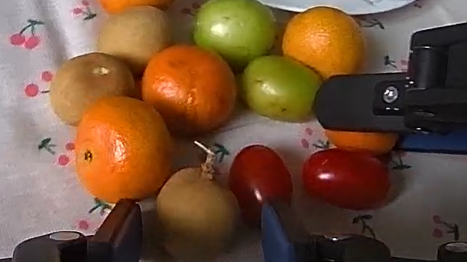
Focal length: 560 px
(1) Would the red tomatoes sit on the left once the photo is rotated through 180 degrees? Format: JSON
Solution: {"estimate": "yes"}
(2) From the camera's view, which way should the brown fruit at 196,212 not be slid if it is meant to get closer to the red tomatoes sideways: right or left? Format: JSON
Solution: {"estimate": "left"}
